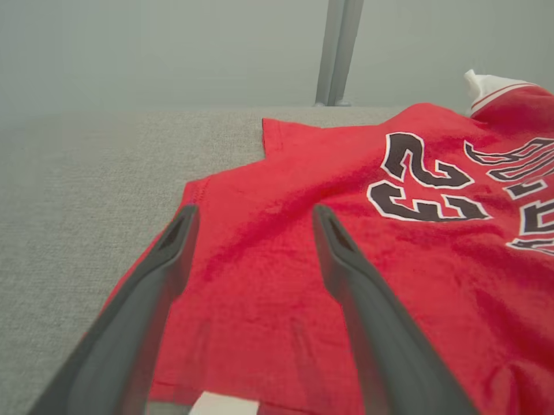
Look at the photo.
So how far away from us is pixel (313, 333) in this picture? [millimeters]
Somewhere near 147 millimeters.
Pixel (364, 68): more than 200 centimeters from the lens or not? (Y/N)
N
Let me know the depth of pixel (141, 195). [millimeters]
The depth is 214 millimeters.
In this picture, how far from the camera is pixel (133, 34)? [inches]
Pixel (133, 34) sits about 21.0 inches away.
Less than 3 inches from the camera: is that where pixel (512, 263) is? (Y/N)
N
